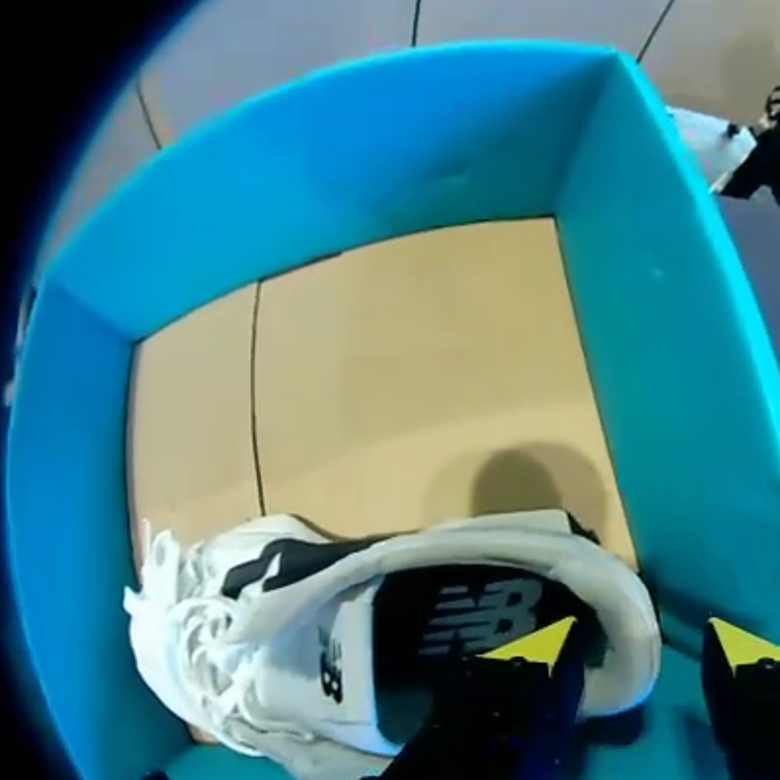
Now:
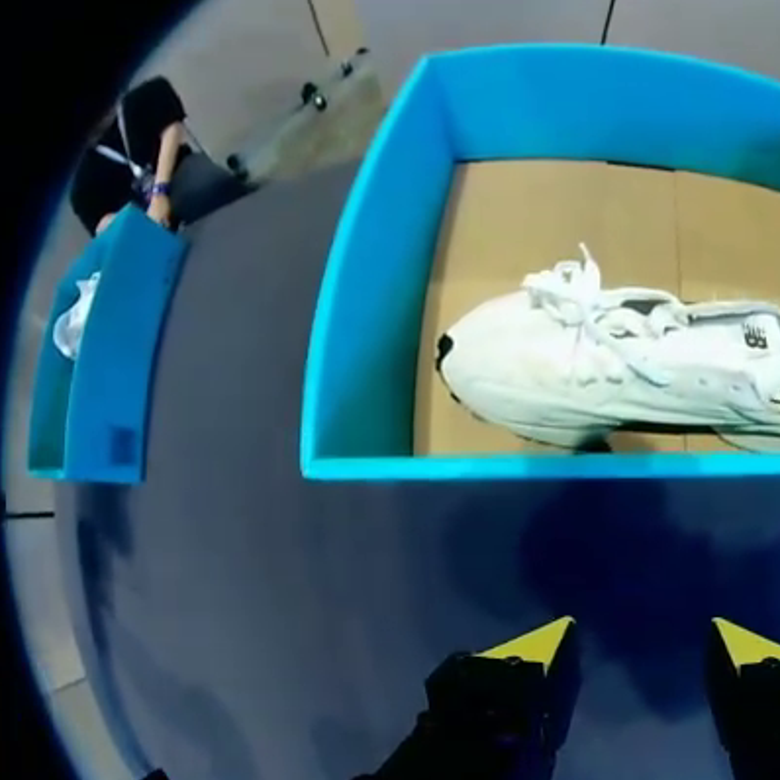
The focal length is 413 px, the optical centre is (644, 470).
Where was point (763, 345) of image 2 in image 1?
[337, 690]
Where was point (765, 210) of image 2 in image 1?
[482, 260]
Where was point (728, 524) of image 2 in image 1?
hidden
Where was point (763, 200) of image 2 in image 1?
[480, 244]
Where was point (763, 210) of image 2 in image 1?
[479, 262]
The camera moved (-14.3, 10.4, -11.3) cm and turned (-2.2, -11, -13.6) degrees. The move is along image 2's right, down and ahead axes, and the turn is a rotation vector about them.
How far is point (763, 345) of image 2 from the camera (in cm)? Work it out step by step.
In image 1: (337, 690)
Lens distortion: too large to triangulate
Estimated depth ≈ 21.0 cm
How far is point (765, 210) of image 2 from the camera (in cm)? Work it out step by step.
In image 1: (482, 260)
Lens distortion: too large to triangulate
Estimated depth ≈ 33.9 cm
